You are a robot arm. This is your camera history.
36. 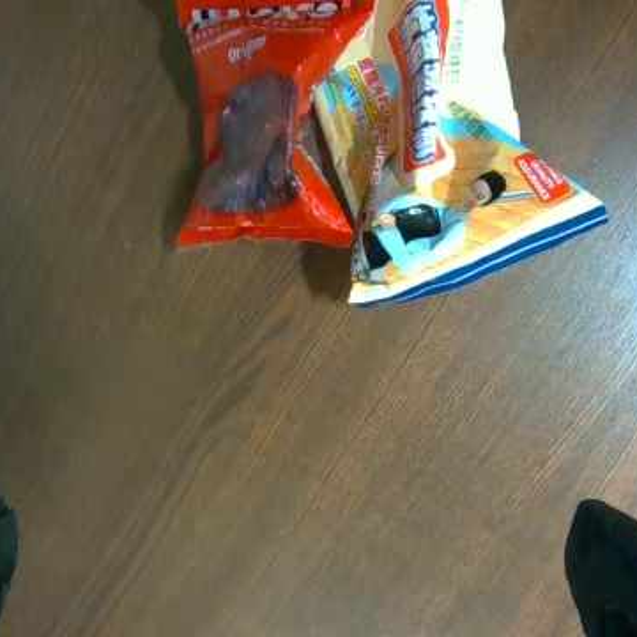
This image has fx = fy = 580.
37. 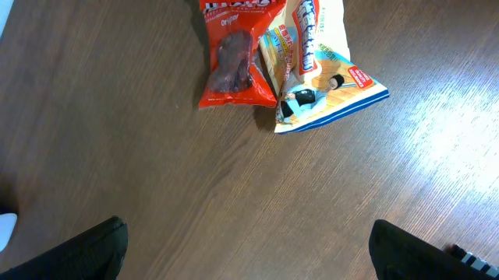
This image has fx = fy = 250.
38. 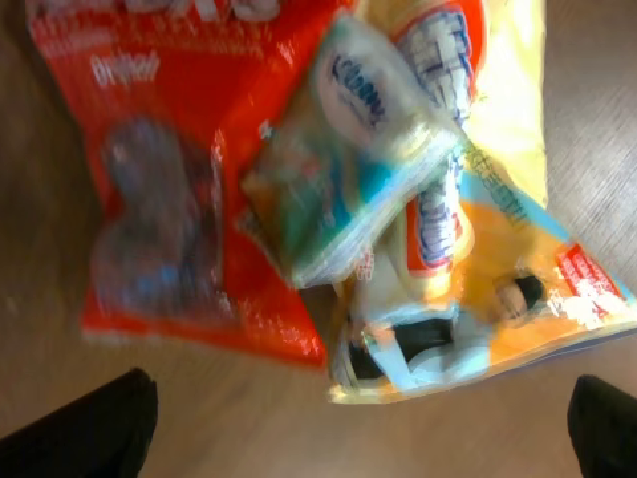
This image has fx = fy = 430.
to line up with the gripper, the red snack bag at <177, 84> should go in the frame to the right.
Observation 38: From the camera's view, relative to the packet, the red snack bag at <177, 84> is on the left.
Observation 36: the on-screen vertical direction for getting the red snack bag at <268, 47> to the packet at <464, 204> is down
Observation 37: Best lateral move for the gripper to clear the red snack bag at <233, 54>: right.
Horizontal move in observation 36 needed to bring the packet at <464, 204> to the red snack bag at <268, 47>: left.
